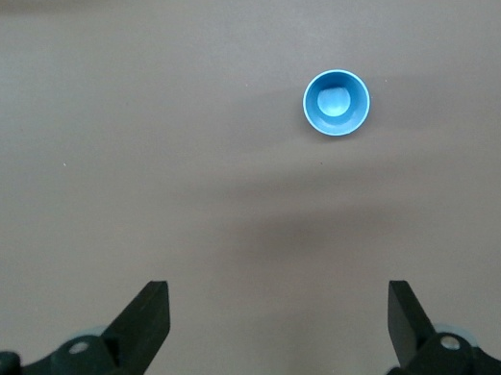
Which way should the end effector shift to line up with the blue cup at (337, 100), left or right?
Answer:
right
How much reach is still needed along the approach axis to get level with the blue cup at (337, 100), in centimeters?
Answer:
around 40.0 cm
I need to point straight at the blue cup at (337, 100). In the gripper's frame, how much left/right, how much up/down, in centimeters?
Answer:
right 6.0 cm, then up 9.9 cm
